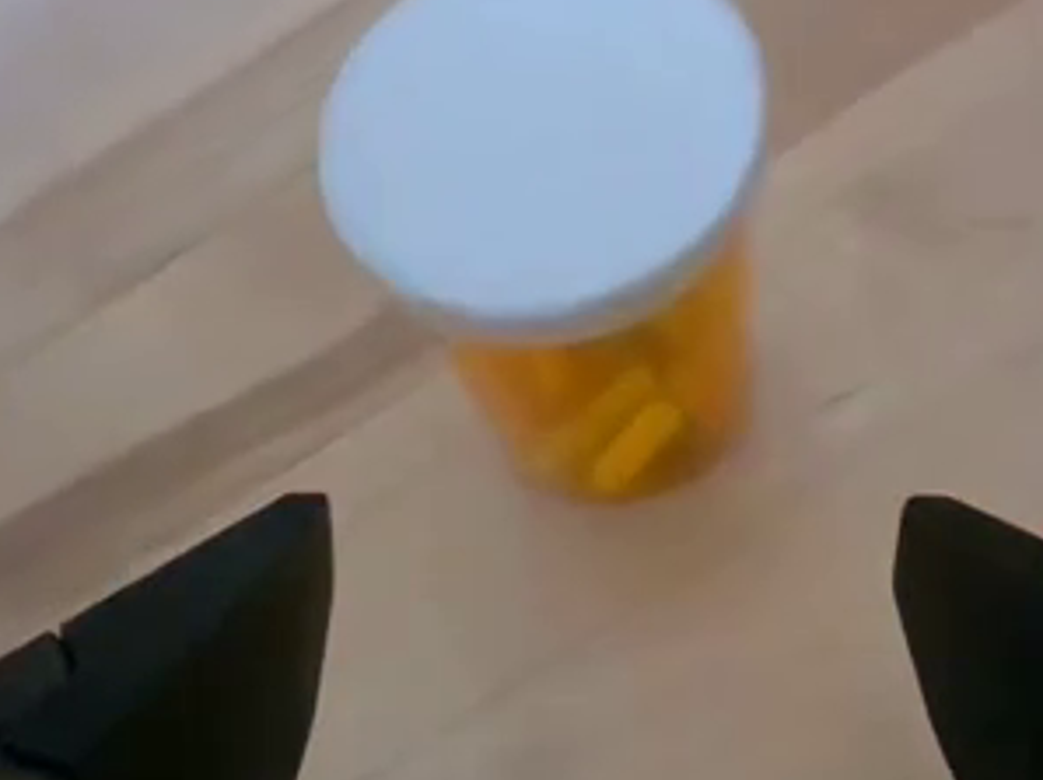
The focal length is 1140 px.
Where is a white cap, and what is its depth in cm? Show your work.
Location: (540, 141)
Endpoints: (323, 139), (761, 139)
Size in pixels = 761 - 323 = 438 px
True size ≈ 4.2 cm
Distance from the camera = focal length · true size / size in pixels = 1140 · 4.2 / 438 = 10.9 cm
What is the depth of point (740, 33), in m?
0.108
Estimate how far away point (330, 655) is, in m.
0.159
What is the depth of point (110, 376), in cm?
18.9
